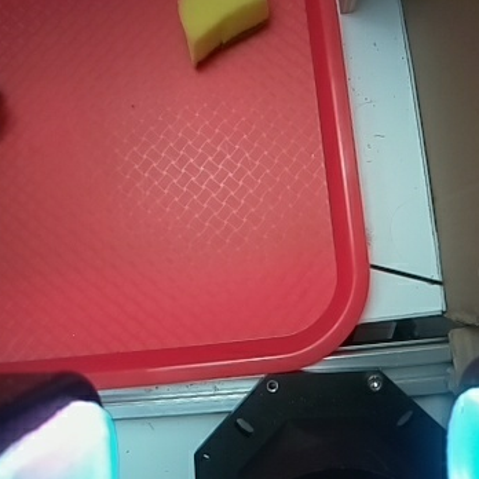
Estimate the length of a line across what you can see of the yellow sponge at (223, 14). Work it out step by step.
Actual span ~ 5.5 cm
Edge pixels: (181, 25), (268, 3)
Span in the image = sqrt((268 - 181)**2 + (25 - 3)**2) = 90 px
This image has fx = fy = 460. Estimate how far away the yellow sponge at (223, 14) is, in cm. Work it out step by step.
Distance = focal length * actual span / span in the image = 460 * 5.5 / 90 = 28.1 cm
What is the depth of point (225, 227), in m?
0.29
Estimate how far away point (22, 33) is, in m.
0.30
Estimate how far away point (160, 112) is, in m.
0.29
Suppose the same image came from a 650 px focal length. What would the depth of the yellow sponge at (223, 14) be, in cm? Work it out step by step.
Distance = focal length * actual span / span in the image = 650 * 5.5 / 90 = 39.7 cm
